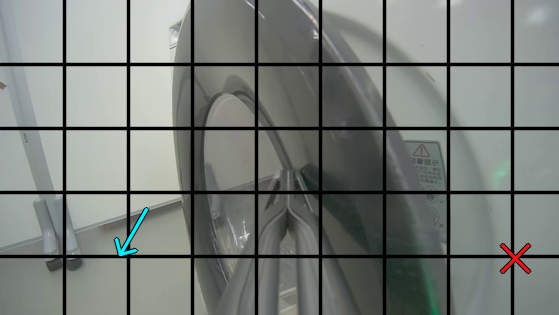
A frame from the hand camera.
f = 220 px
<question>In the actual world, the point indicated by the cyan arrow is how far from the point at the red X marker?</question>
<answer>~106.8 cm</answer>
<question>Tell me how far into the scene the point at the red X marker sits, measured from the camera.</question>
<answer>About 10.7 cm.</answer>
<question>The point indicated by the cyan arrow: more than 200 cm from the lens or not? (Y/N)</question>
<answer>N.</answer>
